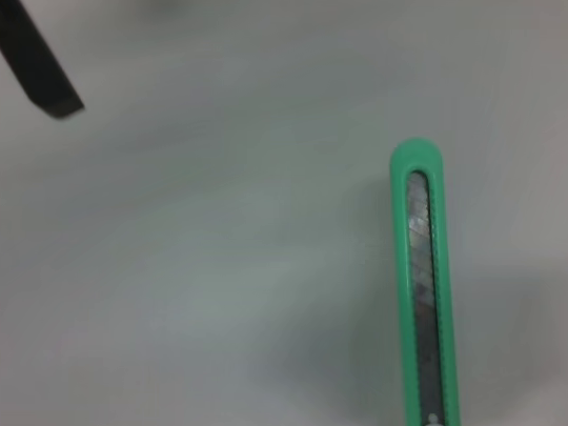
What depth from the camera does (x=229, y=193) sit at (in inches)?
9.32

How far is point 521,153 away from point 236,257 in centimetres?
11.1

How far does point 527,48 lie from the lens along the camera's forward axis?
9.56 inches

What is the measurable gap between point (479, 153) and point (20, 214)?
171mm

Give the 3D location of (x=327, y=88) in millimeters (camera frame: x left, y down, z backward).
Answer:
(-17, -47, -243)

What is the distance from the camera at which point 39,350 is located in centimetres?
22.8

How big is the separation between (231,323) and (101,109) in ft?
0.315

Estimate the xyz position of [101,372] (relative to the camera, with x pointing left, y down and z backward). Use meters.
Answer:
(0.064, 0.057, -0.226)

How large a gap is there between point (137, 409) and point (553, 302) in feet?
0.492

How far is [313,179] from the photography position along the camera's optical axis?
23.7 cm

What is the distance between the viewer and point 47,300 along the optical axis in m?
0.231

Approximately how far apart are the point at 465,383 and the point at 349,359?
40 mm

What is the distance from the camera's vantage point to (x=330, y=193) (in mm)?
235

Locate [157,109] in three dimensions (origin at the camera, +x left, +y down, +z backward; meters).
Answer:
(0.049, -0.040, -0.244)

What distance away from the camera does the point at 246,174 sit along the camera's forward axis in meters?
0.238

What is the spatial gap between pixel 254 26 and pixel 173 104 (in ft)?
0.144

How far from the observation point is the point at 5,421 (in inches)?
8.80

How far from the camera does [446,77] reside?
0.242 meters
